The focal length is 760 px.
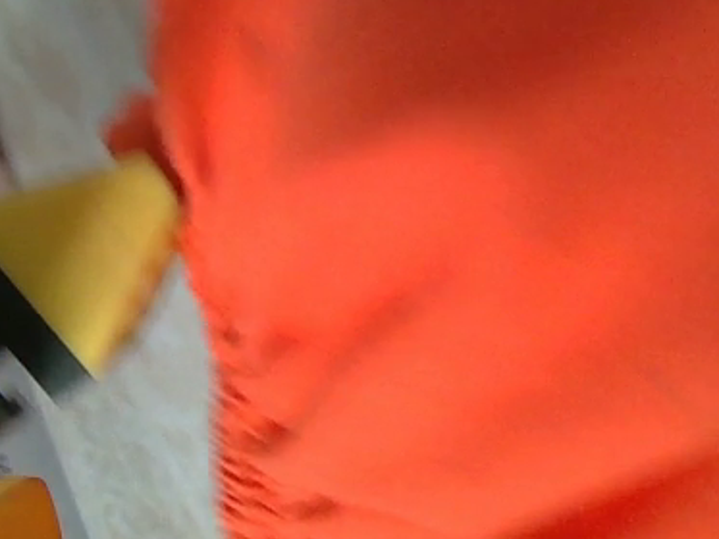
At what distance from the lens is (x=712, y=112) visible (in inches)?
3.79

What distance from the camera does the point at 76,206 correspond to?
0.20m

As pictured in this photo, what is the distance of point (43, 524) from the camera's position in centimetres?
9.6

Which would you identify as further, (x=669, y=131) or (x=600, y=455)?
(x=600, y=455)

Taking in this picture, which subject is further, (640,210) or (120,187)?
(120,187)

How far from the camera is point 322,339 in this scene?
16.5 cm

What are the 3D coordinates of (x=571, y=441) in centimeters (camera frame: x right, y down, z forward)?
(3.7, 3.0, 13.0)

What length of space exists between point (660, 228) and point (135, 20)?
0.24 m

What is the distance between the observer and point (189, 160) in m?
0.18

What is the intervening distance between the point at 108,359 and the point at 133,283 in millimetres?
28

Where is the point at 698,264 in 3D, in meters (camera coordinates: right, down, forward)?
(0.049, -0.001, 0.105)

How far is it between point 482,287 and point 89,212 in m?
0.11

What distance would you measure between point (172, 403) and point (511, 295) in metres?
0.31

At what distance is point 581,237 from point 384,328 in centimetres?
4.7

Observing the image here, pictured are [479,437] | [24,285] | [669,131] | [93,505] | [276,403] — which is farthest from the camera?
[93,505]

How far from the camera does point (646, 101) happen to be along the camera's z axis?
102 mm

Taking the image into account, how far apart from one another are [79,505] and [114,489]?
0.16m

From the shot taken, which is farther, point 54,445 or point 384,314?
point 54,445

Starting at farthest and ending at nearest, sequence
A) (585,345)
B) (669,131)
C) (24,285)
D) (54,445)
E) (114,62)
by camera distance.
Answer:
(54,445) → (114,62) → (24,285) → (585,345) → (669,131)

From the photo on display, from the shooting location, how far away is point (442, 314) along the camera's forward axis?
13.9cm

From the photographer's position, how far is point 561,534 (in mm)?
145

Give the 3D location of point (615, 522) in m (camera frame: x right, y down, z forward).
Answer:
(0.047, 0.046, 0.137)

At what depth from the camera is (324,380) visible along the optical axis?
167 mm
